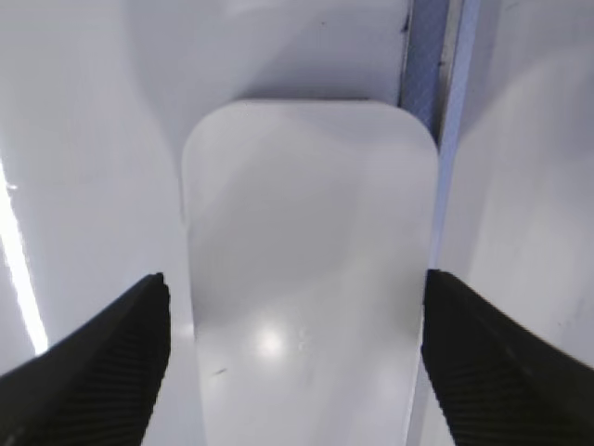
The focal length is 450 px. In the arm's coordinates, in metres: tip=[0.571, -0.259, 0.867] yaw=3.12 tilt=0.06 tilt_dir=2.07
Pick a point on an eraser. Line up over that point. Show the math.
Eraser: pixel (306, 205)
Spot straight below the gripper: (293, 288)
Error right in the image ~ 0.003 m
Error up in the image ~ 0.025 m
Image right, in the arm's axes = (cos(yaw), sin(yaw)) = (cos(3.12), sin(3.12)) = (-1.000, 0.022)
Image up, in the arm's axes = (-sin(yaw), cos(yaw)) = (-0.022, -1.000)
Move = error right * image right + error up * image up = 0.003 * (-1.000, 0.022) + 0.025 * (-0.022, -1.000) = (-0.004, -0.025) m
Goal = tip + move = (0.571, -0.259) + (-0.004, -0.025) = (0.567, -0.284) m
Length of the move = sqrt((-0.004)**2 + (-0.025)**2) = 0.025 m
Lined up already (within 0.02 m)? 0.025 >= 0.02, so no
